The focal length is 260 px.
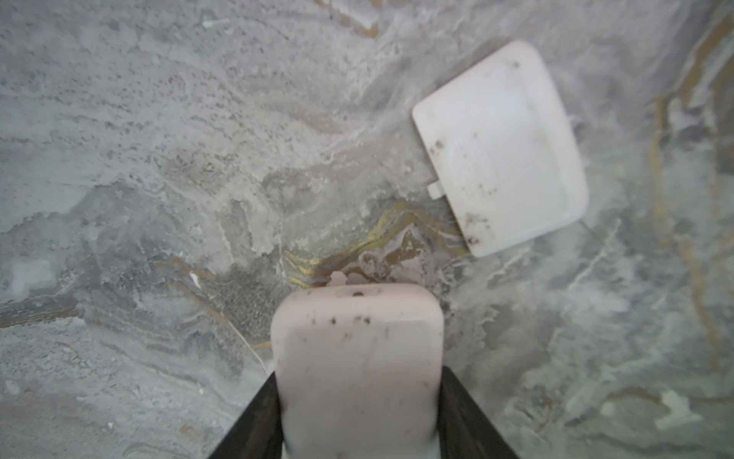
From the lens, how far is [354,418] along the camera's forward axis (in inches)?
3.18

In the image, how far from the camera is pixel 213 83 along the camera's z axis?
8.9 cm

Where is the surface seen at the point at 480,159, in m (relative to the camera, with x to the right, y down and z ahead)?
(0.035, -0.021, 0.074)

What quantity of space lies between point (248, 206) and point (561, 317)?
0.114 metres

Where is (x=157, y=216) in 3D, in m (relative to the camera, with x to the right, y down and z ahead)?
(-0.083, -0.008, 0.106)

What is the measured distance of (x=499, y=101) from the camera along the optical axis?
7.0cm

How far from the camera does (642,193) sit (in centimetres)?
7.3

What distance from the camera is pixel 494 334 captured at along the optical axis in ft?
0.294

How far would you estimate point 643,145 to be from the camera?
0.070 metres

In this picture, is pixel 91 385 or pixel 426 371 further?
pixel 91 385

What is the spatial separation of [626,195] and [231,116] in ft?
0.413

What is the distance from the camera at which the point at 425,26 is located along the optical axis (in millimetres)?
74

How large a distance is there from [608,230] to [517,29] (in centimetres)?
6.0

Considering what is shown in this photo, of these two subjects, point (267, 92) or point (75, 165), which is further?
point (75, 165)

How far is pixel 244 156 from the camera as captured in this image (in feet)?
0.304

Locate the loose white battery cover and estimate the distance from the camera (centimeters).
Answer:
[500, 147], 7.2 centimeters

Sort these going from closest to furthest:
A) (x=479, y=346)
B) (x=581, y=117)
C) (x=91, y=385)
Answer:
(x=581, y=117) < (x=479, y=346) < (x=91, y=385)

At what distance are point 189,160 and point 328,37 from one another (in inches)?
2.58
